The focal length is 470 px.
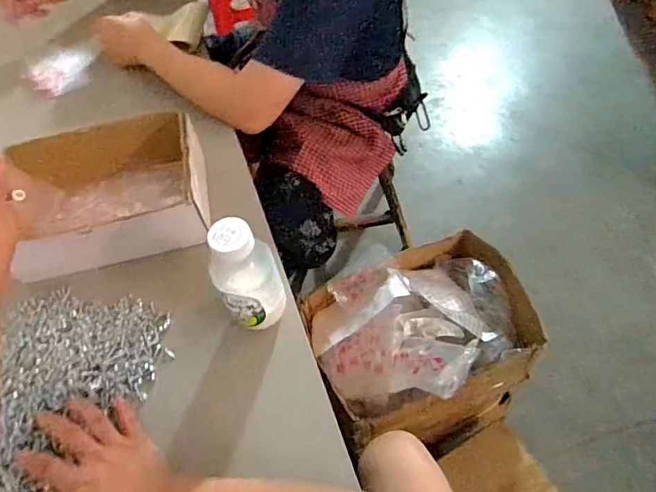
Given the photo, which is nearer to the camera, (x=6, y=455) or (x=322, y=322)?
(x=6, y=455)

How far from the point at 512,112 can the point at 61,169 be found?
1814 millimetres

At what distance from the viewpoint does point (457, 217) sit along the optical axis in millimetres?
1766

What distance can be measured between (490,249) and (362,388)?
0.393m

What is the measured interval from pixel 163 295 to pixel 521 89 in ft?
5.997

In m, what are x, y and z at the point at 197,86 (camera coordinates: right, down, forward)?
(-0.210, -0.258, 0.766)

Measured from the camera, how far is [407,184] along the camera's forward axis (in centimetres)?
182.0

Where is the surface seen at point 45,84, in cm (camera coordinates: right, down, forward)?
(-50.1, -28.7, 84.6)

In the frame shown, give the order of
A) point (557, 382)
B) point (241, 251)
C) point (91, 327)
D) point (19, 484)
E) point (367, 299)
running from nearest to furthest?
point (241, 251) → point (19, 484) → point (91, 327) → point (367, 299) → point (557, 382)

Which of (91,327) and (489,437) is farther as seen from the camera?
(489,437)

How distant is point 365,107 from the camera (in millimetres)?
961

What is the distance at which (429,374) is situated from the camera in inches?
34.17

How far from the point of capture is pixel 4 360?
53.9cm

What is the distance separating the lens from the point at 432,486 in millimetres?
609

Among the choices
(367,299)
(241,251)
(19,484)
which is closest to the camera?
(241,251)

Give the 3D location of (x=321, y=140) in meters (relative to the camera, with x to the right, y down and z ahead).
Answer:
(-0.012, -0.213, 0.958)

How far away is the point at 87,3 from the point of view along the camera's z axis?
933 millimetres

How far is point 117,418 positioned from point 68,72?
0.655 meters

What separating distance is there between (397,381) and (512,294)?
29.2 centimetres

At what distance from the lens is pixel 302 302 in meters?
1.005

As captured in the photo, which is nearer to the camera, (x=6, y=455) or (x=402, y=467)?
(x=6, y=455)

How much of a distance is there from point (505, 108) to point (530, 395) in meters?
1.346

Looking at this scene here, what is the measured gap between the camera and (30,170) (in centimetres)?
64.7
